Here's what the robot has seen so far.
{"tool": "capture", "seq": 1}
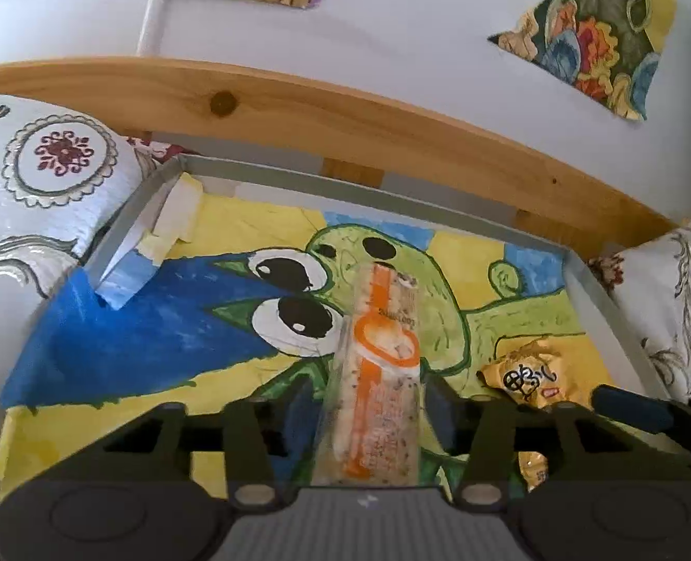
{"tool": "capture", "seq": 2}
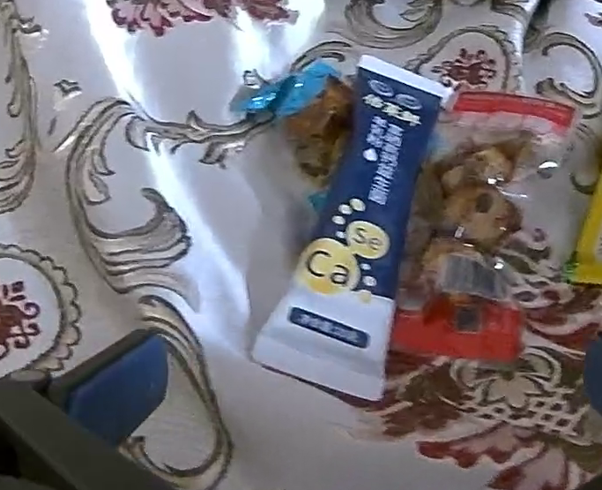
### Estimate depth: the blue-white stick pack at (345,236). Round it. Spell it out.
Twenty-four centimetres

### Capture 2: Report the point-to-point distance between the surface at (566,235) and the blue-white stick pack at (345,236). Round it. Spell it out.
Eleven centimetres

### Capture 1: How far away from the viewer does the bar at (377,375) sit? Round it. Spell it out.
Sixteen centimetres

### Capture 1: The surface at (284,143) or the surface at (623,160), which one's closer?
The surface at (284,143)

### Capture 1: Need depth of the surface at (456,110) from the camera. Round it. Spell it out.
Thirty-three centimetres

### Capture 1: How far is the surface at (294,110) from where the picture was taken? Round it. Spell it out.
Twenty-five centimetres

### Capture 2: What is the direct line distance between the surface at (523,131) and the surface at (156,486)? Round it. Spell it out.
Twenty-five centimetres

